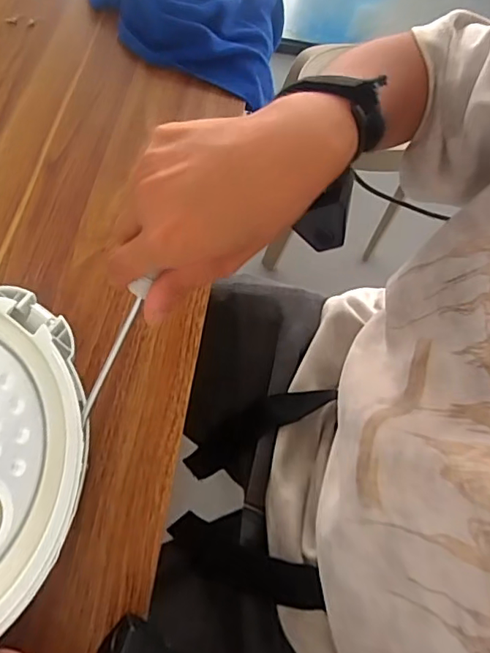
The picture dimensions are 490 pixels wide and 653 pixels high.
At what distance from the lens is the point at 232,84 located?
0.469m

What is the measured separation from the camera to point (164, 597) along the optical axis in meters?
0.555

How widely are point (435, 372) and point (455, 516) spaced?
0.086m

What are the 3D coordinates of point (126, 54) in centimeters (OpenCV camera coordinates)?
(-12.7, -29.3, 47.0)

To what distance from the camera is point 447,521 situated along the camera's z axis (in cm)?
27.7

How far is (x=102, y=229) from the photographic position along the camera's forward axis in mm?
405

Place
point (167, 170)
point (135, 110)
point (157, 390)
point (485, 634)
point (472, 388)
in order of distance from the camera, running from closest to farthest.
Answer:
point (167, 170)
point (485, 634)
point (472, 388)
point (157, 390)
point (135, 110)

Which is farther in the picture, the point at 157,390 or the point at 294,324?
the point at 294,324

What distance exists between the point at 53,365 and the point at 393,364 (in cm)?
23.3

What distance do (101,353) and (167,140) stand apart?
0.636 ft

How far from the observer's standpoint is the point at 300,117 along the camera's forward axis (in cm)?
24.2

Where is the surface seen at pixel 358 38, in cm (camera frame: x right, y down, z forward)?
(35.9, -90.2, 143.3)

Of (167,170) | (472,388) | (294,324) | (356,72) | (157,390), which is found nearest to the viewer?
(167,170)

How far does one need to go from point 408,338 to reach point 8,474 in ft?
0.890

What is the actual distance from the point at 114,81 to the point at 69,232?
180mm

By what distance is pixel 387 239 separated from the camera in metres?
1.236

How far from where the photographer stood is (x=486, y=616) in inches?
10.58

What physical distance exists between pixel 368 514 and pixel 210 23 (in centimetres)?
44.7

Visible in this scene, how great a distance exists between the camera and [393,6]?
1.330 m

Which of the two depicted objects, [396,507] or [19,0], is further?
[19,0]

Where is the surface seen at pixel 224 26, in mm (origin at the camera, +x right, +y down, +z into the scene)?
(-20, -325, 477)

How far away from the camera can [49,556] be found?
29.4cm

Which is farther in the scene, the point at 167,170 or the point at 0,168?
the point at 0,168
